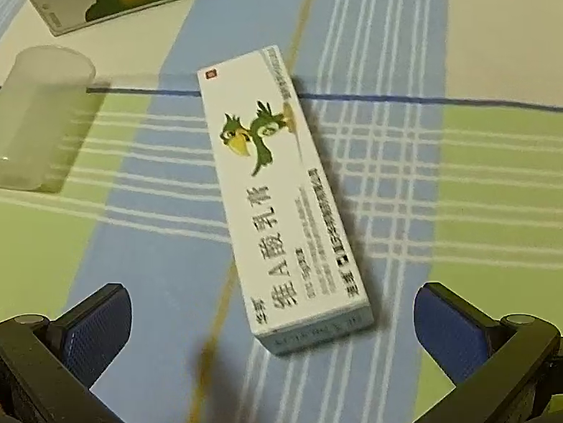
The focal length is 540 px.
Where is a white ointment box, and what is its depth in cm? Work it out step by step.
Position in the image: (284, 196)
Endpoints: (226, 217), (329, 183)
Apparent size = √((329 − 226)² + (217 − 183)²) = 108 px
True size ≈ 3.9 cm
Distance = focal length × true size ÷ apparent size = 540 × 3.9 ÷ 108 = 19.5 cm
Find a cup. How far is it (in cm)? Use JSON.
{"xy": [31, 120], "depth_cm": 26.8}
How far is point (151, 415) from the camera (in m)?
0.18
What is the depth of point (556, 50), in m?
0.23
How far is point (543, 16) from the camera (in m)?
0.24
